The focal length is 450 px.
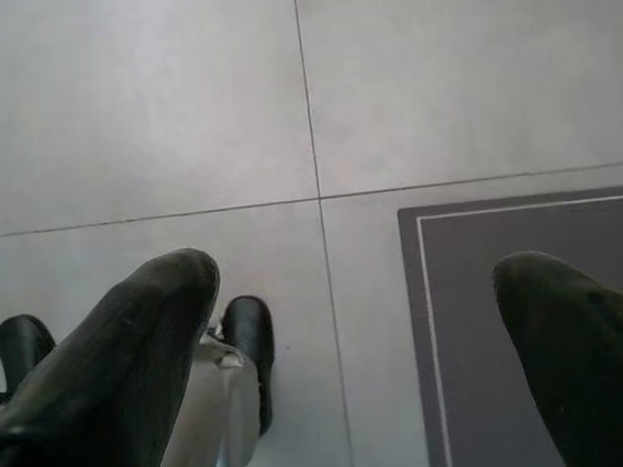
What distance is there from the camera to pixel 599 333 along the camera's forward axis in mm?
67

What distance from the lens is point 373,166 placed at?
635mm

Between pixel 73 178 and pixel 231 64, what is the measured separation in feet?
0.920

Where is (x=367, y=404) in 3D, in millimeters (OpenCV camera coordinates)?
(81, 245, 636)

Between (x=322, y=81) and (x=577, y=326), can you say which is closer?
(x=577, y=326)

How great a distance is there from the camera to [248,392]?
359mm

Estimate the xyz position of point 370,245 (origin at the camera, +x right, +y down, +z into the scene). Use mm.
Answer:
(86, 17, 635)

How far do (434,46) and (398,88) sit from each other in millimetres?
82

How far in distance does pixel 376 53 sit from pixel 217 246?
362 millimetres

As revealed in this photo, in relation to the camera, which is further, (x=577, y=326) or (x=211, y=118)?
(x=211, y=118)

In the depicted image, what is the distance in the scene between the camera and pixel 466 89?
63.7cm

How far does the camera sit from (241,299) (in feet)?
2.067

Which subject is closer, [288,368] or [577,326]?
[577,326]

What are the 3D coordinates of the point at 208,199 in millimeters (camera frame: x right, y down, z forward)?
(-147, -49, 635)

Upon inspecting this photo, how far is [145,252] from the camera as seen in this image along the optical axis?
0.640 m

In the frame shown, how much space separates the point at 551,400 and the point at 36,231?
71.1 centimetres

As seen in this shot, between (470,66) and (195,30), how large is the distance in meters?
0.404

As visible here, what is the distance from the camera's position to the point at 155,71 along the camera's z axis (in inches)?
24.94

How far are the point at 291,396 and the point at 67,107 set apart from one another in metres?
0.526

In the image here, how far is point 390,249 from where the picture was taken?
63.4cm

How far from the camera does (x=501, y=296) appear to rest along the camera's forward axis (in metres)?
0.099
